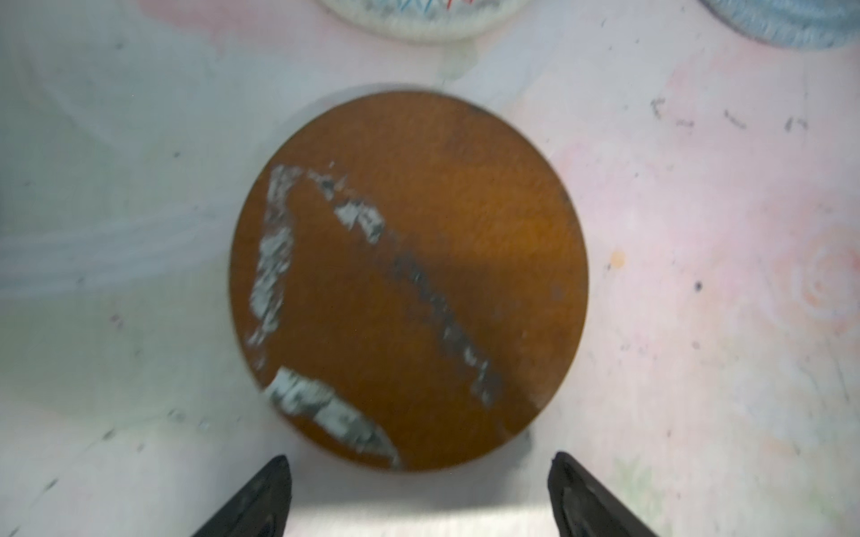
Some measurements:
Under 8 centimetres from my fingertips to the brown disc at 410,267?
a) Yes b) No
a
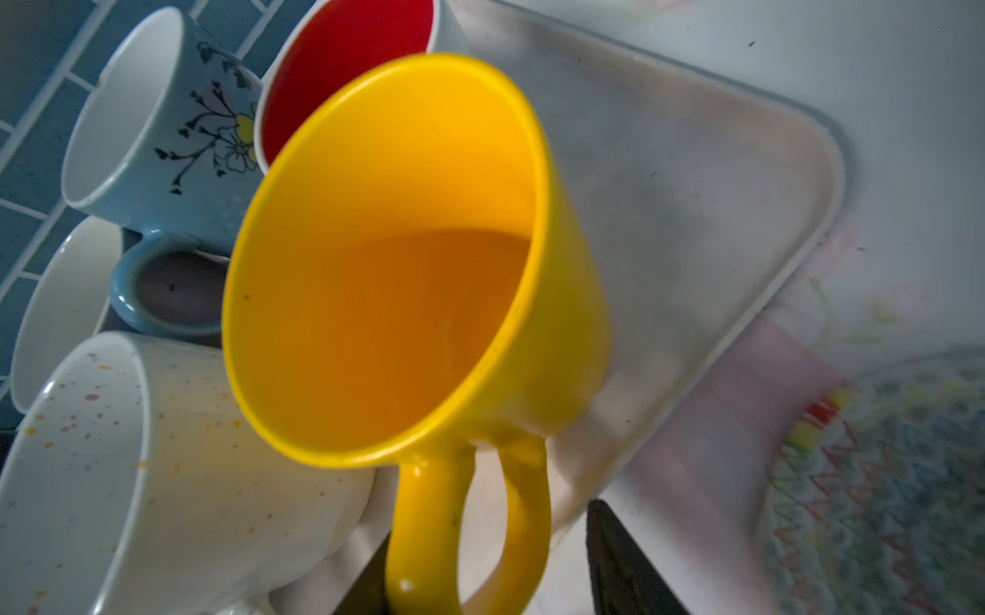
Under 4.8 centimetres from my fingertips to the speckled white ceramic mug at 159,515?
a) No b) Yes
a
